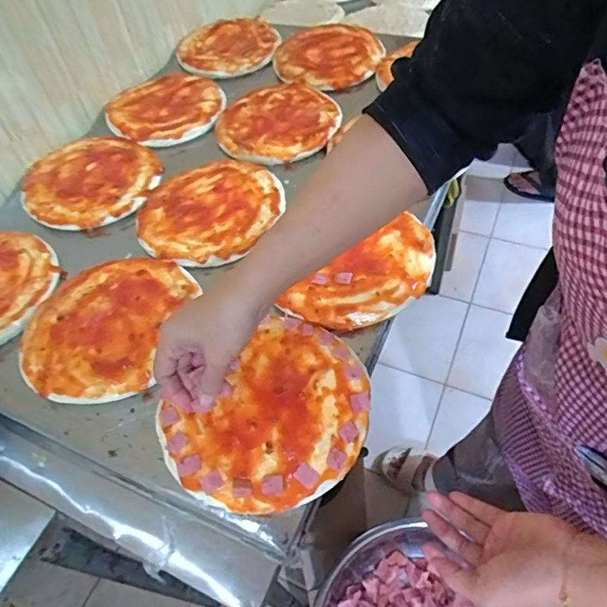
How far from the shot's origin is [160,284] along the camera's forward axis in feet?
1.86

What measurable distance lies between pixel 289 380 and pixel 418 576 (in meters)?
0.32

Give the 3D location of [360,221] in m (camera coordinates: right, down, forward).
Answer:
(0.044, -0.064, 0.370)

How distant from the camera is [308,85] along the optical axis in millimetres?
820

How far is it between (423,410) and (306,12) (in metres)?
1.04

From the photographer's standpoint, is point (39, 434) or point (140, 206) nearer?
point (39, 434)

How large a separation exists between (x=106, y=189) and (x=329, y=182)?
1.529 ft

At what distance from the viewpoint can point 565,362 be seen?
0.37 m

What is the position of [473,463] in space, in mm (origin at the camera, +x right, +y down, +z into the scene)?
(363, 340, 1007)

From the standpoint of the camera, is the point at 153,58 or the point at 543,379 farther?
the point at 153,58

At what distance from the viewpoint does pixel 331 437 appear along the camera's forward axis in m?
0.42

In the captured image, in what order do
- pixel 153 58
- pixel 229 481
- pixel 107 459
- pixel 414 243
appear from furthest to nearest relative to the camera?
pixel 153 58 → pixel 414 243 → pixel 107 459 → pixel 229 481

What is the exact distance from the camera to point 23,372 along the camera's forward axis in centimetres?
50.2

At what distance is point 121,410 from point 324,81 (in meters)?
0.64

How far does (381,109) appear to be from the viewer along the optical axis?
351mm

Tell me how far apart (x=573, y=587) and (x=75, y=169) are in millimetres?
781

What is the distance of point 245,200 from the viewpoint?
2.122 feet

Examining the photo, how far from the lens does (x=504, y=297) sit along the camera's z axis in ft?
4.88

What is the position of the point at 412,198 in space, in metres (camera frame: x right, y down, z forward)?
(0.086, -0.083, 0.375)

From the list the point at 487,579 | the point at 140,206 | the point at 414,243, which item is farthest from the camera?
the point at 140,206

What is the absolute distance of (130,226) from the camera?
0.71 meters

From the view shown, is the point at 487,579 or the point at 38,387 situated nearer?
the point at 487,579

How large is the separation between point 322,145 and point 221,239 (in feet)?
0.79
